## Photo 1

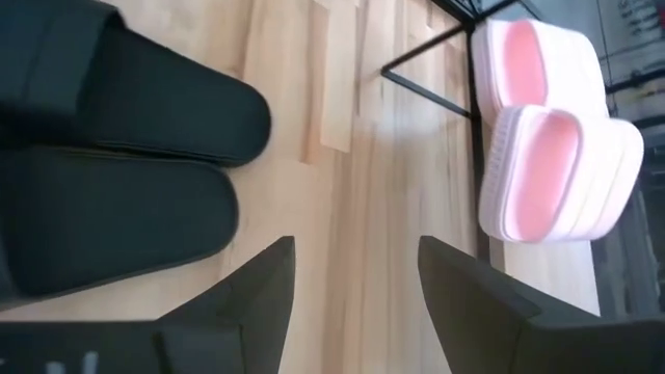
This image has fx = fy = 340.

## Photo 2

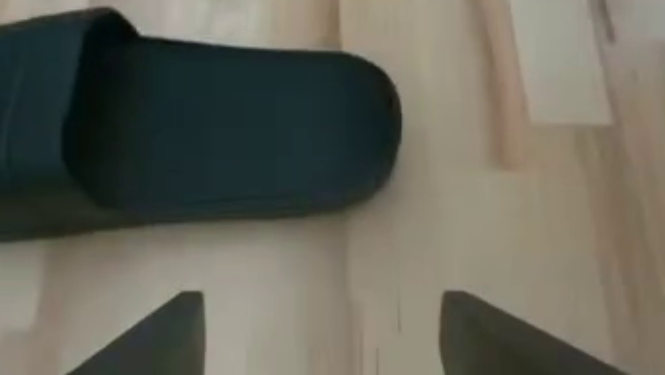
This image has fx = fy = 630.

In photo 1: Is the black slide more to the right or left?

Left.

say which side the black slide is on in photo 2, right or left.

Left.

